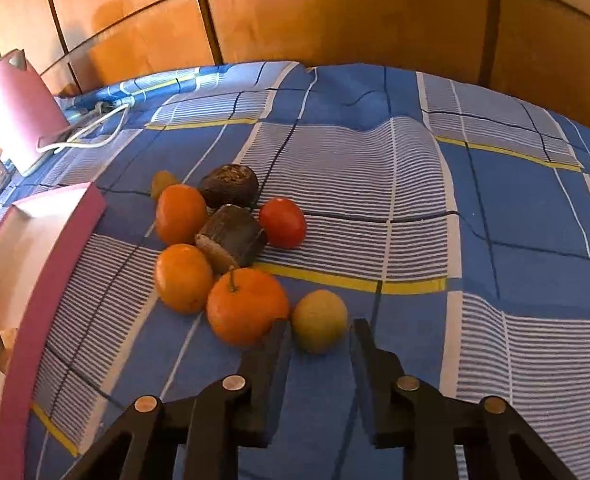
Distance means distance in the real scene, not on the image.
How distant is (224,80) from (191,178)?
0.211m

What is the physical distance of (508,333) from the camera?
0.117 metres

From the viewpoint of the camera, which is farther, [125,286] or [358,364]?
[125,286]

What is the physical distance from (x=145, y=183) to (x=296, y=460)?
24.9 centimetres

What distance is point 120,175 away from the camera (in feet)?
0.858

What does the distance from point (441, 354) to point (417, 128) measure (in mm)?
175

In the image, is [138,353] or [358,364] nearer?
[358,364]

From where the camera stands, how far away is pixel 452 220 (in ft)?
0.488

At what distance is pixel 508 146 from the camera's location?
20.6cm

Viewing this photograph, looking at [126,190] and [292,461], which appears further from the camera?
[126,190]

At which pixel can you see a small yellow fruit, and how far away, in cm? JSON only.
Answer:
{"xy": [320, 320], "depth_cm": 12.3}

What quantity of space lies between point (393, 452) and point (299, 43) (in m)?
0.429

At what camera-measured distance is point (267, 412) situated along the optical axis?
68mm

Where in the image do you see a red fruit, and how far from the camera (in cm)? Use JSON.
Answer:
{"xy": [281, 222], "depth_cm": 16.1}

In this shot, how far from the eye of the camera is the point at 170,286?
0.464ft

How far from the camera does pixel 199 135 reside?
0.281 metres

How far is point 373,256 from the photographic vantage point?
161 mm

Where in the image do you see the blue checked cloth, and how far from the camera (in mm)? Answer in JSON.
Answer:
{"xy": [516, 226], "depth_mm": 158}

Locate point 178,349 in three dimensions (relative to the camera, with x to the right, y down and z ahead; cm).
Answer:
(-6.4, 5.8, 14.1)

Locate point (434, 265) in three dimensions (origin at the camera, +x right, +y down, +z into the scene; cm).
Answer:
(7.2, 1.3, 14.0)
